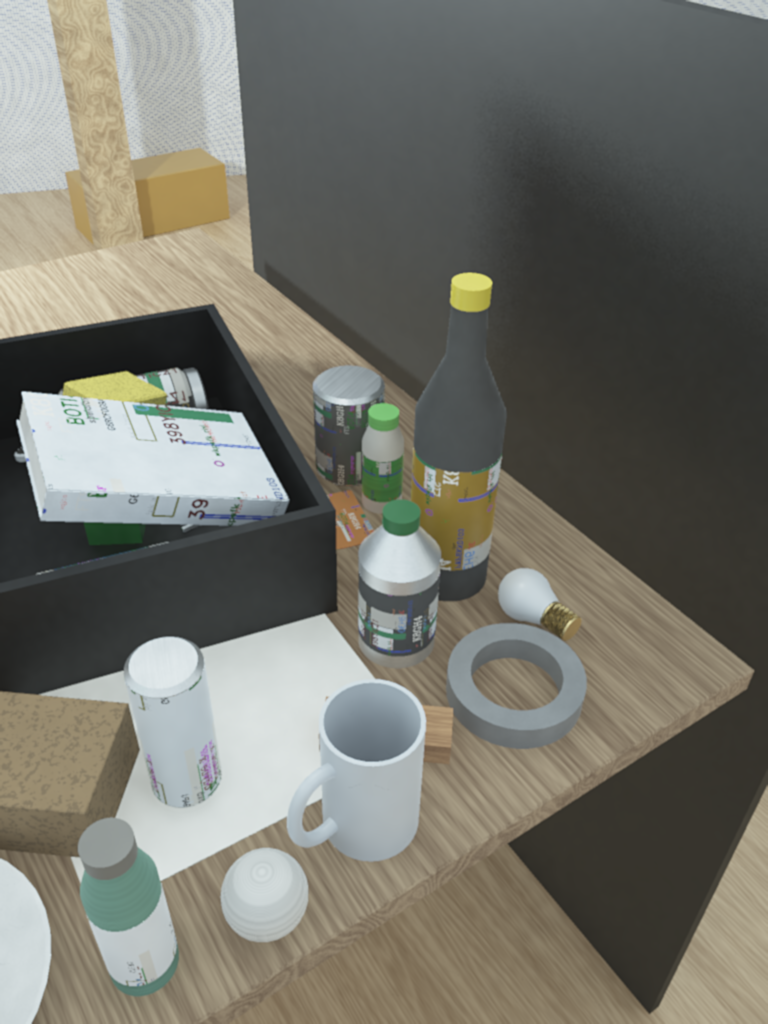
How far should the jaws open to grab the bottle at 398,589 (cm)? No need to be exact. 7
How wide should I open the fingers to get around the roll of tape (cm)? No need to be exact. 11
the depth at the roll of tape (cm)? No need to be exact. 71
